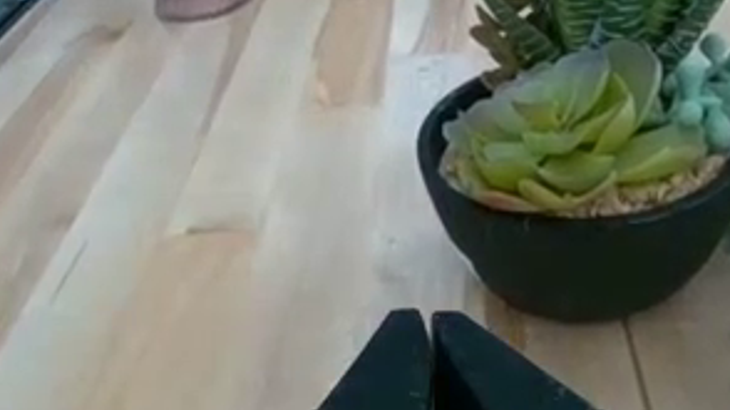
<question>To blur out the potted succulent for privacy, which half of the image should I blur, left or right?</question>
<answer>right</answer>
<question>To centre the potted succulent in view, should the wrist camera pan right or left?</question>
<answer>right</answer>
